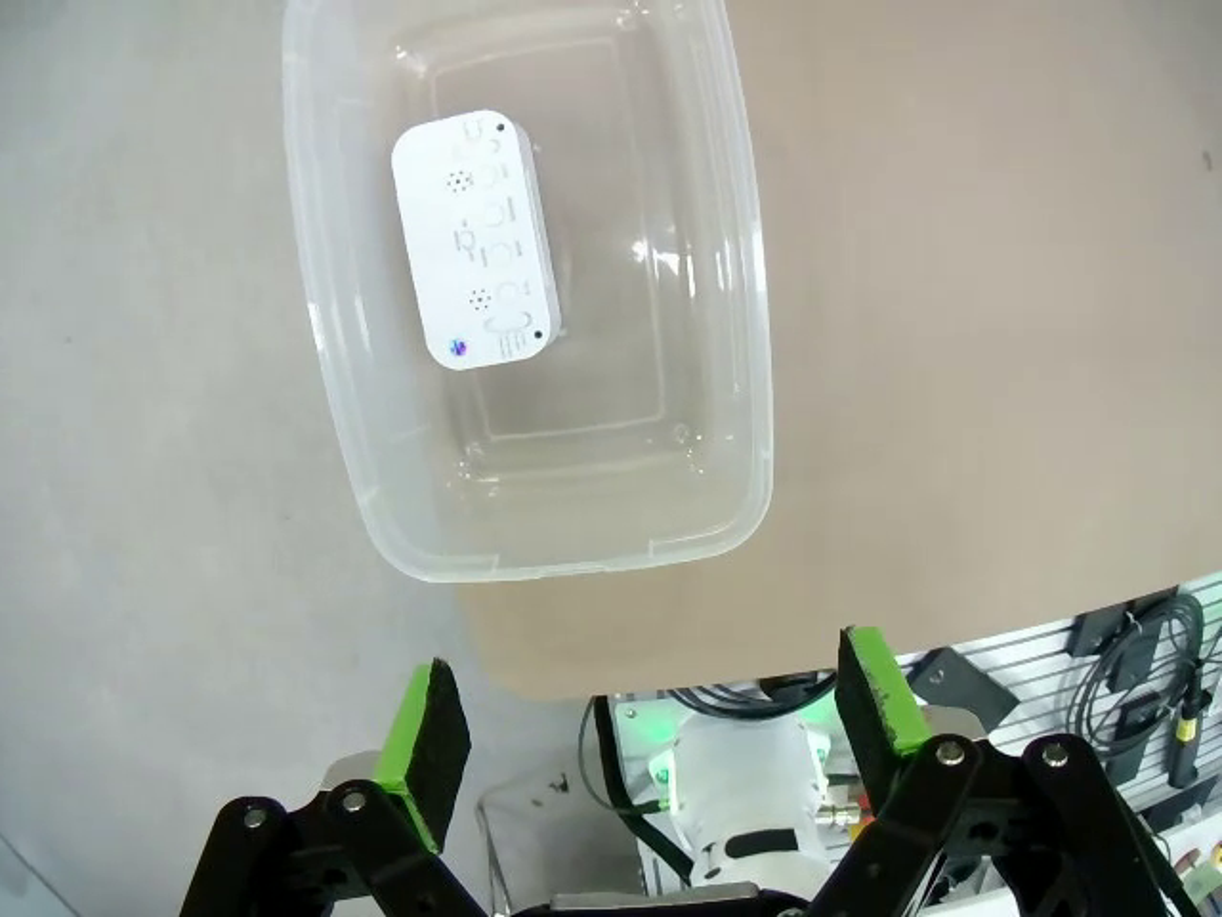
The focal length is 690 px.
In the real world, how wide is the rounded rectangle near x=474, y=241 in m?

0.075

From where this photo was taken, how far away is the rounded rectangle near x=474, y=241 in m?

0.344

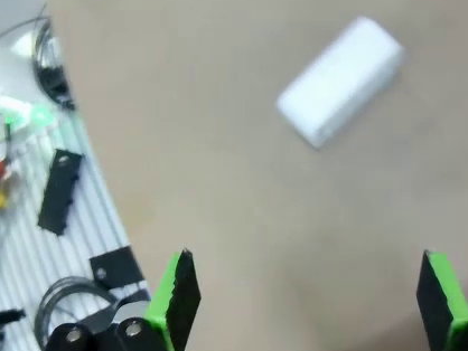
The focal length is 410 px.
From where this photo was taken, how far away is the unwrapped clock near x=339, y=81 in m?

0.383

